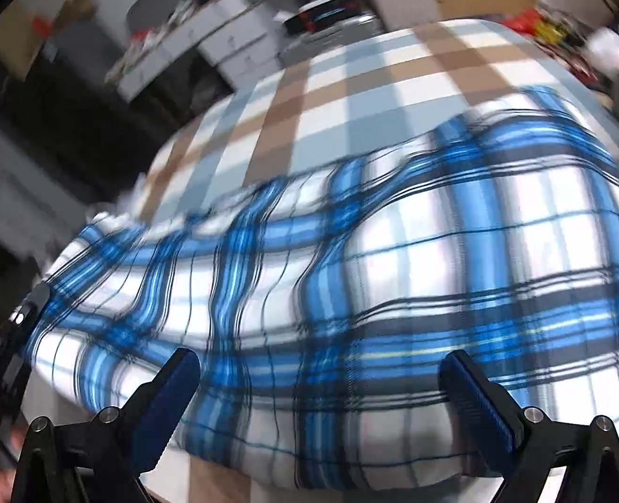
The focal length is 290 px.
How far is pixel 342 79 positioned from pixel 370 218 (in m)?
0.304

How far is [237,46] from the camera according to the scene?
1207 millimetres

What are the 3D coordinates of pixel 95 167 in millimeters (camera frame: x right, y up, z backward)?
(-1679, 674, -1784)

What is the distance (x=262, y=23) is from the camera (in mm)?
1121

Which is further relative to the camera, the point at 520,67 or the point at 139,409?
the point at 520,67

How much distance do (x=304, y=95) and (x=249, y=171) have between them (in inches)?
6.11

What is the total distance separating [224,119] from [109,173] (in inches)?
78.24

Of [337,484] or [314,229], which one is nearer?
[337,484]

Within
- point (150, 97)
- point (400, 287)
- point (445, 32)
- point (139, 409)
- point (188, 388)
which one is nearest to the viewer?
point (139, 409)

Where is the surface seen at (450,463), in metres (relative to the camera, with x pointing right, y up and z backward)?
(0.062, -0.094, -0.094)

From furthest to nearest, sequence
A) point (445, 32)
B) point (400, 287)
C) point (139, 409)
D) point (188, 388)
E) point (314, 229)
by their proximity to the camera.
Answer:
point (445, 32), point (314, 229), point (400, 287), point (188, 388), point (139, 409)

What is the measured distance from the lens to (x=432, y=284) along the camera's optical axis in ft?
0.453

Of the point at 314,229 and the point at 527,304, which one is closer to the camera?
the point at 527,304

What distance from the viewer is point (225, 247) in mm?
239

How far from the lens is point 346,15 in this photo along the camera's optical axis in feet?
3.175

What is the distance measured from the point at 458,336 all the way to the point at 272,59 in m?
1.590

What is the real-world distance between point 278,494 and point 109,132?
216.9 cm

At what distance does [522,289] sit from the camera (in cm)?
11.6

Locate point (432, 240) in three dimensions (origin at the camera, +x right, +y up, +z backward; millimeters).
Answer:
(64, 6, -145)

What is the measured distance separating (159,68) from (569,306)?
1834 millimetres

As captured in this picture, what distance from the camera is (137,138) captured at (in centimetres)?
161.2

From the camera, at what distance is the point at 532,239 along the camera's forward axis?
0.389ft

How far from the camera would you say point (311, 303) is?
171 millimetres
